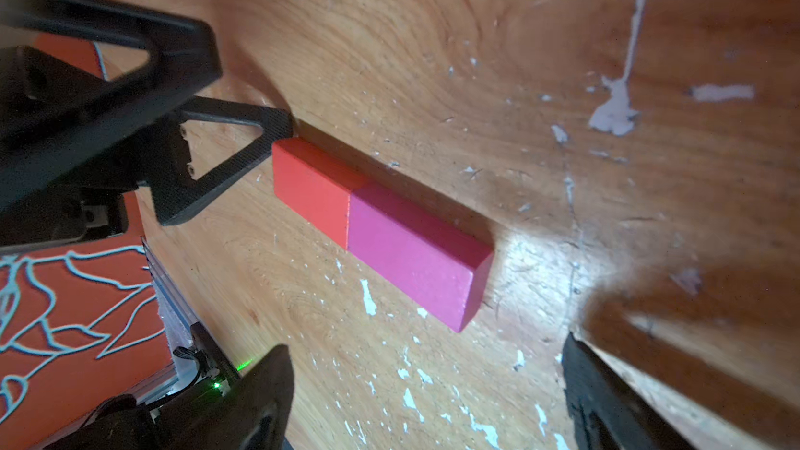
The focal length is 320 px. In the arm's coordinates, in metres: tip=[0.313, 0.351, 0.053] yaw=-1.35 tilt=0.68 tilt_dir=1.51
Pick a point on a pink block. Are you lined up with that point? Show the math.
Pink block: at (436, 262)
Spot straight below the gripper: (475, 314)
Gap right in the image ≈ -0.014 m
Gap up in the image ≈ 0.016 m
Image right, in the arm's axes = (cos(yaw), sin(yaw)) = (cos(-1.35), sin(-1.35)) = (0.219, -0.976)
Image up, in the arm's axes = (-sin(yaw), cos(yaw)) = (0.976, 0.219)
Move = gap right * image right + gap up * image up = -0.014 * (0.219, -0.976) + 0.016 * (0.976, 0.219) = (0.013, 0.017) m
Goal = tip + move = (0.313, 0.351) + (0.013, 0.017) = (0.326, 0.368) m
Distance to move = sqrt(0.013^2 + 0.017^2) = 0.021 m
Lined up (within 0.02 m)? 0.021 >= 0.02, so no
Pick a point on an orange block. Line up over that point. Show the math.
Orange block: at (314, 182)
Spot straight below the gripper: (475, 314)
Gap right in the image ≈ -0.082 m
Gap up in the image ≈ 0.031 m
Image right, in the arm's axes = (cos(yaw), sin(yaw)) = (cos(-1.35), sin(-1.35)) = (0.219, -0.976)
Image up, in the arm's axes = (-sin(yaw), cos(yaw)) = (0.976, 0.219)
Move = gap right * image right + gap up * image up = -0.082 * (0.219, -0.976) + 0.031 * (0.976, 0.219) = (0.012, 0.087) m
Goal = tip + move = (0.313, 0.351) + (0.012, 0.087) = (0.325, 0.438) m
Distance to move = sqrt(0.012^2 + 0.087^2) = 0.088 m
Lined up before moving (within 0.02 m)? 0.088 >= 0.02, so no
